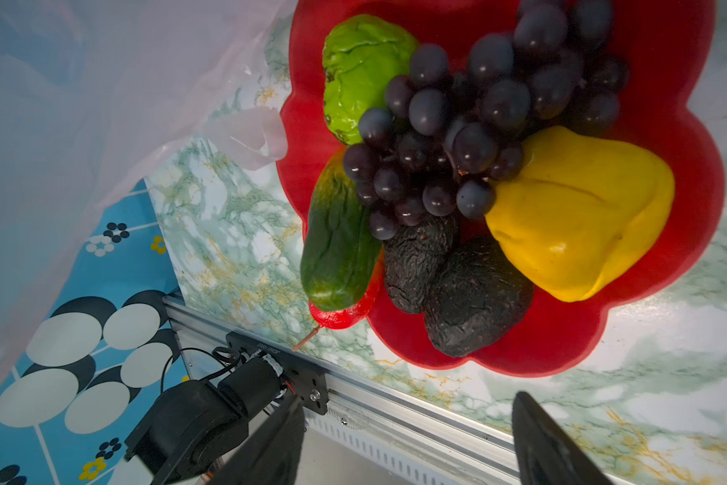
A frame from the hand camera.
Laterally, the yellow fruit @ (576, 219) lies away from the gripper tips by 6.8 centimetres to the right.
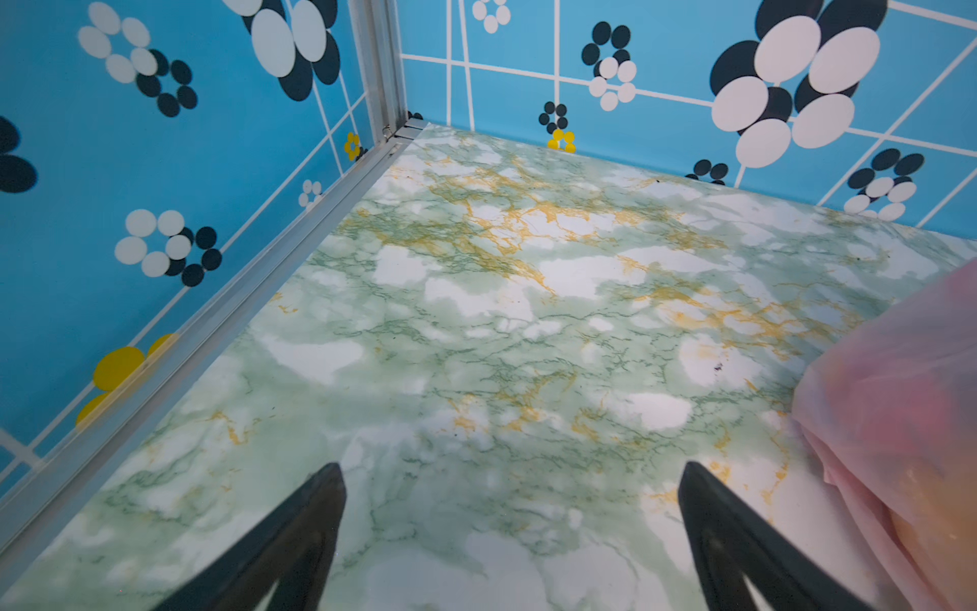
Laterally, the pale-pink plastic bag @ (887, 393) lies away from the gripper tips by 18.5 centimetres to the right.
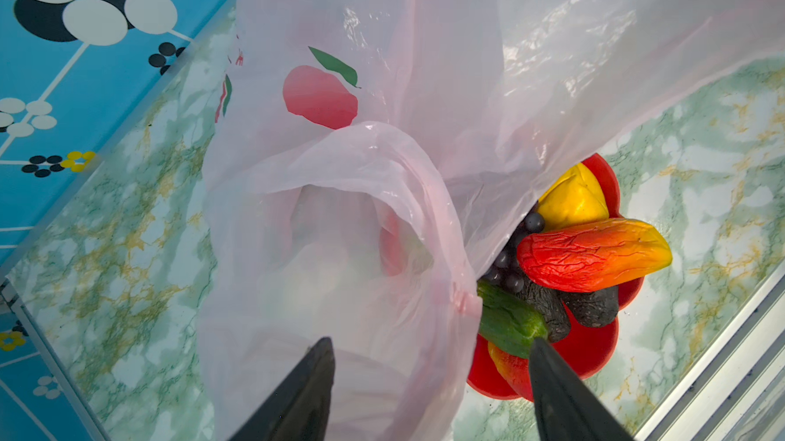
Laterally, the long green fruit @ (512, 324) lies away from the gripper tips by 6.8 centimetres to the right.
